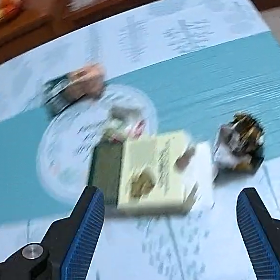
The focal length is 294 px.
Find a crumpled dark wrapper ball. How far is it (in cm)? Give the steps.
Pixel: (241, 141)
Edge pixels: (238, 113), (238, 172)
Size in the image = 172 - 113 = 59 px
Physical size ~ 7.5 cm
Depth = focal length * physical size / size in the image = 294 * 7.5 / 59 = 37.4 cm
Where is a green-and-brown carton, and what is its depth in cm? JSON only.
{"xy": [74, 84], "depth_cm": 49.8}
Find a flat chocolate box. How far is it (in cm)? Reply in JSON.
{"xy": [152, 172], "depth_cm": 36.5}
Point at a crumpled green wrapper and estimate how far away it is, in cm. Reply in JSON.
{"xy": [124, 125], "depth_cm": 45.2}
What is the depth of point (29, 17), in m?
1.33
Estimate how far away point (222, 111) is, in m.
0.44
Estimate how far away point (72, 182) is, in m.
0.42
